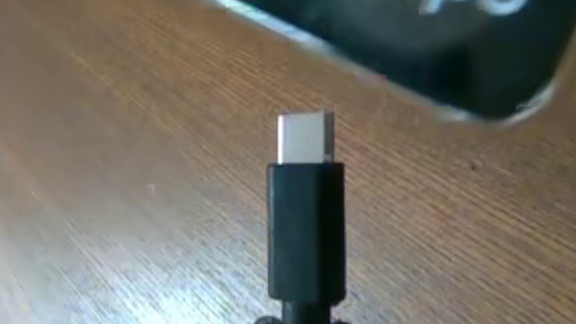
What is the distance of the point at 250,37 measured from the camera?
11.62 inches

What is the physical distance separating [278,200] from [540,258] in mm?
125

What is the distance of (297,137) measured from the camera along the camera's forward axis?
0.089m

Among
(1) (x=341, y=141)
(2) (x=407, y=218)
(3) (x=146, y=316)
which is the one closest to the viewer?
(2) (x=407, y=218)

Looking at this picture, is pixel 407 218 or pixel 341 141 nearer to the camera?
pixel 407 218

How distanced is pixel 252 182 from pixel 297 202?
0.606 feet

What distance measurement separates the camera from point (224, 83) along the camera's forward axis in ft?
0.980

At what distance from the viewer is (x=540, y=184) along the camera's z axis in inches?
7.49

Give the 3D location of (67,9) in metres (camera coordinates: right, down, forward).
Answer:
(-0.142, -0.100, 0.423)

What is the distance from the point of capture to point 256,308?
250mm

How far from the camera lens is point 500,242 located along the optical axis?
0.194 metres

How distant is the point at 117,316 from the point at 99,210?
5.8 cm

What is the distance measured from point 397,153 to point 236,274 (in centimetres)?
8.2

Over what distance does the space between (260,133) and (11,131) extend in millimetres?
223

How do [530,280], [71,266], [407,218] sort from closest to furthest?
1. [530,280]
2. [407,218]
3. [71,266]

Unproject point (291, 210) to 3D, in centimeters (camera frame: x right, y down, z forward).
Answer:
(0.1, 0.6, 8.6)

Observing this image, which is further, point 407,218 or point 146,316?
point 146,316

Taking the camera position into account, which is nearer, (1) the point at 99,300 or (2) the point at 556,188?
(2) the point at 556,188

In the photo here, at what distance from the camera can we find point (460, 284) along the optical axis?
0.655ft

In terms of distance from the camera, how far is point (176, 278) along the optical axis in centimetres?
28.3

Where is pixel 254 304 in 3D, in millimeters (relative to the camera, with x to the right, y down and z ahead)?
(-12, 53, 251)

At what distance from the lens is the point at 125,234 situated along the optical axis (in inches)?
12.41

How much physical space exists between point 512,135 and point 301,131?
13.1cm
